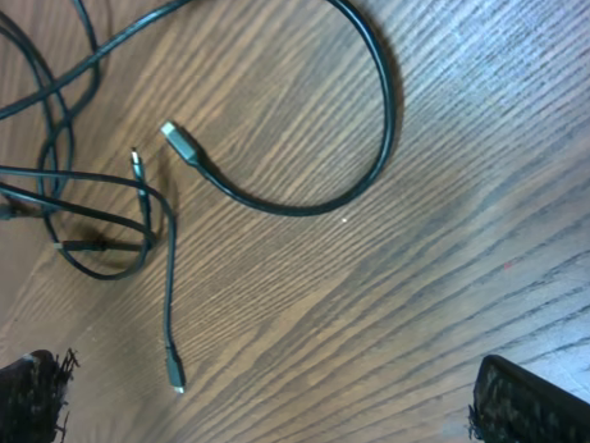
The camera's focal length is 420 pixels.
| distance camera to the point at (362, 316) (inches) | 8.6 |
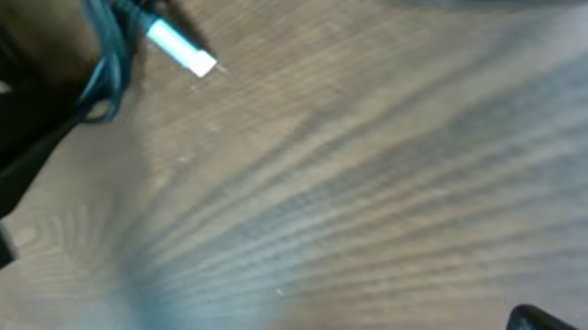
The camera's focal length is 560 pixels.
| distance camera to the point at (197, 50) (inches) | 8.5 |
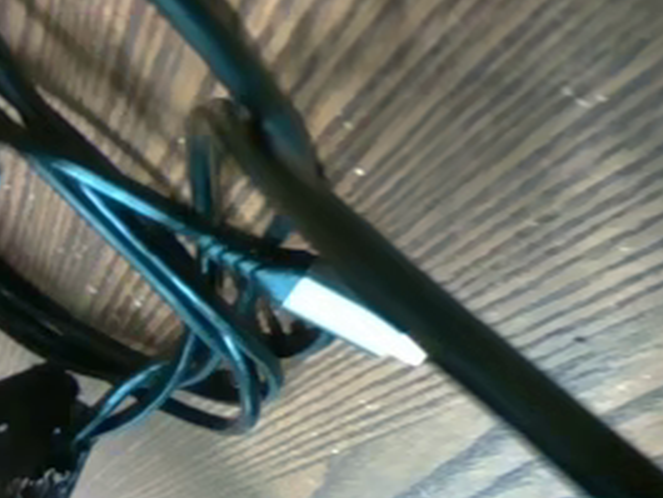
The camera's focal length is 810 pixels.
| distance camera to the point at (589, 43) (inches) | 3.5 |
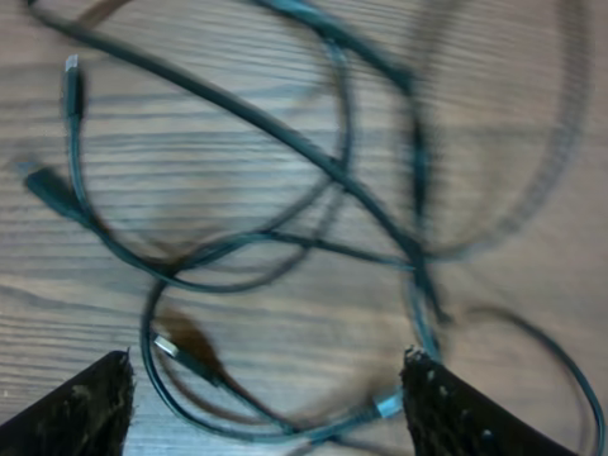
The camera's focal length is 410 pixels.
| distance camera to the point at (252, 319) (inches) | 9.2 |
